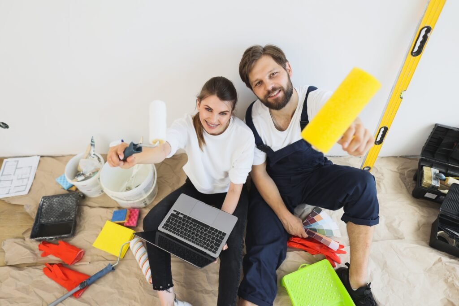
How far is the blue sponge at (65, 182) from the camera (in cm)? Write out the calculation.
Edge pixels: (59, 176), (69, 189)
True size ≈ 11.6 cm
Size in the image = √((69 - 59)² + (189 - 176)²) = 16 px
Focal length ≈ 250 px
Depth = focal length × true size / size in the image = 250 × 11.6 / 16 = 181.2 cm
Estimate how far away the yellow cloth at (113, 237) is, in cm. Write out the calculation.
Edge pixels: (98, 234), (128, 247)
True size ≈ 20.4 cm
Size in the image = √((128 - 98)² + (247 - 234)²) = 33 px
Depth = focal length × true size / size in the image = 250 × 20.4 / 33 = 154.5 cm
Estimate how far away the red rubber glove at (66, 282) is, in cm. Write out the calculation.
Edge pixels: (43, 272), (84, 289)
True size ≈ 25.4 cm
Size in the image = √((84 - 43)² + (289 - 272)²) = 44 px
Depth = focal length × true size / size in the image = 250 × 25.4 / 44 = 144.3 cm
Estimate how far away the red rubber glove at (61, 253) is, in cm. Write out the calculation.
Edge pixels: (38, 244), (82, 257)
True size ≈ 27.3 cm
Size in the image = √((82 - 38)² + (257 - 244)²) = 46 px
Depth = focal length × true size / size in the image = 250 × 27.3 / 46 = 148.4 cm
